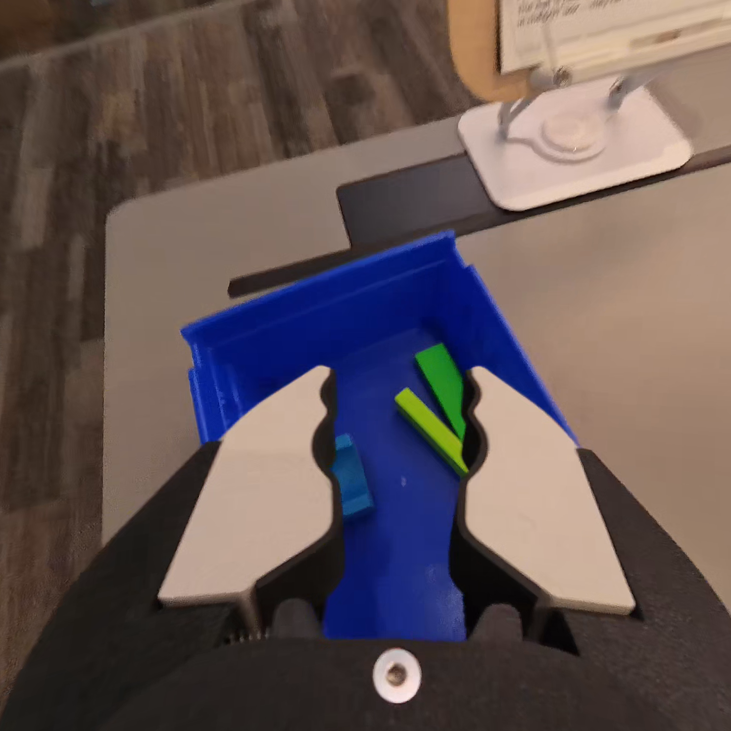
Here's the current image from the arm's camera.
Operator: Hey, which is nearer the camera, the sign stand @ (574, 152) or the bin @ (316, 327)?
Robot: bin
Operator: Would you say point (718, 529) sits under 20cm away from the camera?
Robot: no
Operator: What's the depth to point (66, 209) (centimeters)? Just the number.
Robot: 171.3
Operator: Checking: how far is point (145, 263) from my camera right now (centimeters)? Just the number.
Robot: 48.0
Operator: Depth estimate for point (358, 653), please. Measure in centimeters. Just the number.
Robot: 4.9
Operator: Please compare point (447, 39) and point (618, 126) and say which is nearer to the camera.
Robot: point (618, 126)
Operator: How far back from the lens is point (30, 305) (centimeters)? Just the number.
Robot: 151.4
